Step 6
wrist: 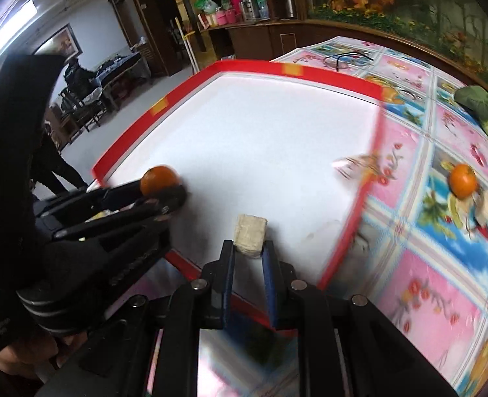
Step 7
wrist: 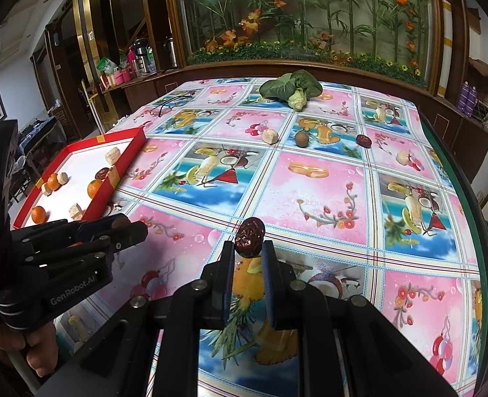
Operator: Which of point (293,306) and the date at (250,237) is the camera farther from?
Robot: The date at (250,237).
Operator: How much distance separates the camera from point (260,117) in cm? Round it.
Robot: Roughly 37 cm.
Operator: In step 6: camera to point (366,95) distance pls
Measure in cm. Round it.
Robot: Roughly 19 cm.
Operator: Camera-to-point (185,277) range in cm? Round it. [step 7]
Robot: Roughly 17 cm.
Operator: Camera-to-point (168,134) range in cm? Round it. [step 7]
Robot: Roughly 36 cm.
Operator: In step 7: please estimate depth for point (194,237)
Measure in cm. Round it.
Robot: Roughly 20 cm.
